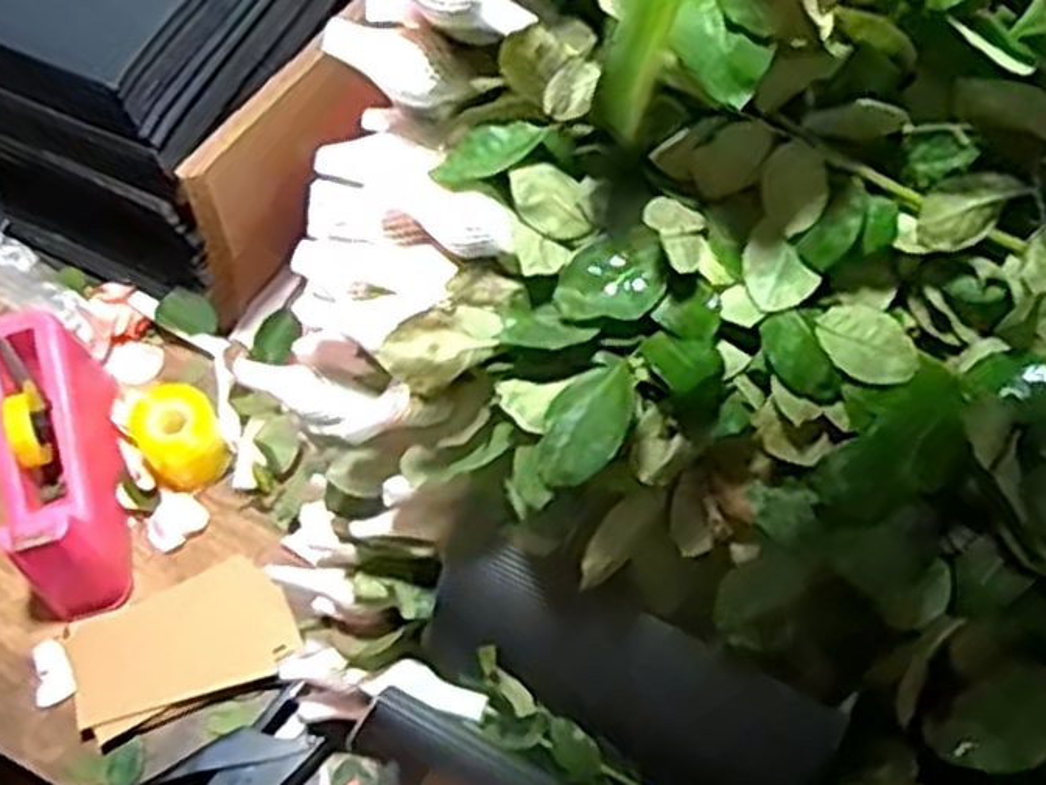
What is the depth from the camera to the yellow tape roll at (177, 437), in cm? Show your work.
Edges: (150, 385), (202, 488)
Real size parallel to the image plane: about 8.7 cm
Size in pixels = sqrt((202 - 150)^2 + (488 - 385)^2) = 115 px
Focal length: about 1090 px
Depth = focal length * real size / size in pixels = 1090 * 8.7 / 115 = 82.5 cm
